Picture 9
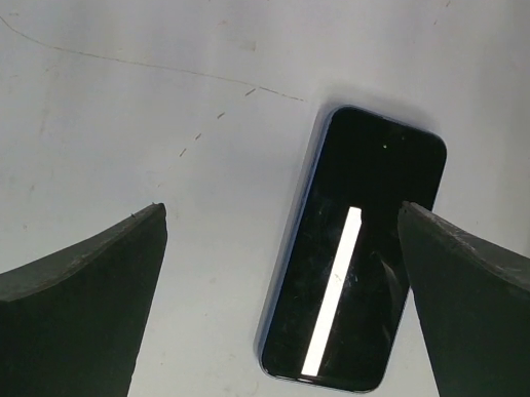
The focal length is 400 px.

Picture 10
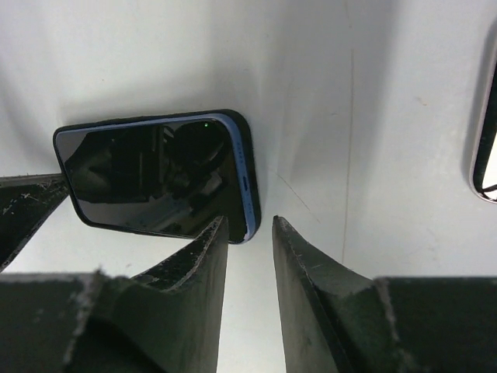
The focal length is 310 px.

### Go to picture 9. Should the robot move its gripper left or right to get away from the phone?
Left

